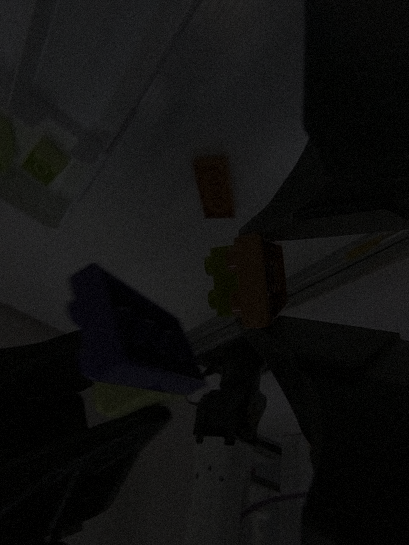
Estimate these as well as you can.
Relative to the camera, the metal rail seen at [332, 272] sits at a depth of 379 mm.
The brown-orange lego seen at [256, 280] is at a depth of 114 mm.
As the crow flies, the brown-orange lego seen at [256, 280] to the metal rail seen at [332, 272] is 295 mm.
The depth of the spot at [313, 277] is 392 mm.
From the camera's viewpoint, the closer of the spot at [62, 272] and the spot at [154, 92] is the spot at [154, 92].
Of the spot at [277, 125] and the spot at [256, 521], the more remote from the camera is the spot at [256, 521].
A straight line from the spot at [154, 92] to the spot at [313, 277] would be 259 mm long.
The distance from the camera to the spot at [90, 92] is 275 mm.
